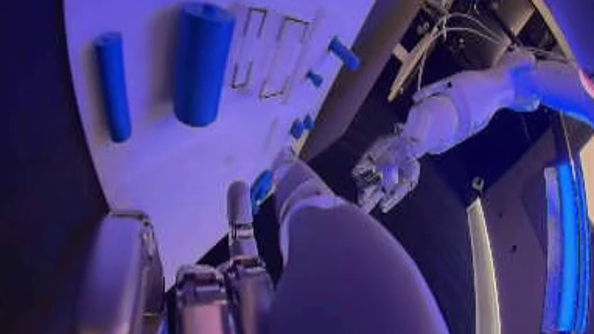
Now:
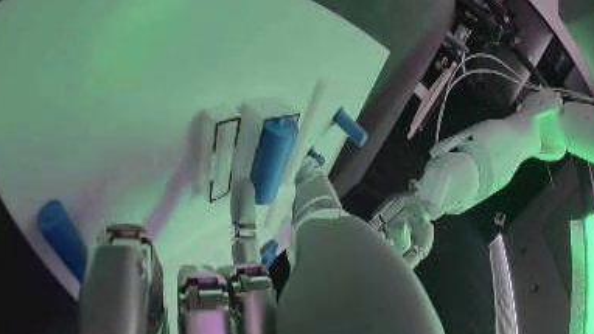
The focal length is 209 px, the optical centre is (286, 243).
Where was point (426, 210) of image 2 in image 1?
[411, 147]
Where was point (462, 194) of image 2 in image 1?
[444, 133]
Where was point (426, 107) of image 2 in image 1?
[407, 71]
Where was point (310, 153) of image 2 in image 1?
[309, 73]
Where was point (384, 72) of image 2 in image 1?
[372, 15]
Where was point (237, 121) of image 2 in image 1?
[263, 13]
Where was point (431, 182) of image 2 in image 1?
[415, 121]
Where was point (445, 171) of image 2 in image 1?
[427, 111]
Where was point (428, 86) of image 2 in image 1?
[409, 49]
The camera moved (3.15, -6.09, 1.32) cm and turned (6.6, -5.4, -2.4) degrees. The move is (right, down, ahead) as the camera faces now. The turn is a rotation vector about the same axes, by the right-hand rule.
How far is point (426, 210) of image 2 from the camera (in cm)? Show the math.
Same point in image 1: (411, 147)
Lens distortion: too large to triangulate
Depth by eye ≈ 32.8 cm
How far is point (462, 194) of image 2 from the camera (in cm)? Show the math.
Same point in image 1: (444, 133)
Lens distortion: too large to triangulate
Depth by eye ≈ 30.0 cm
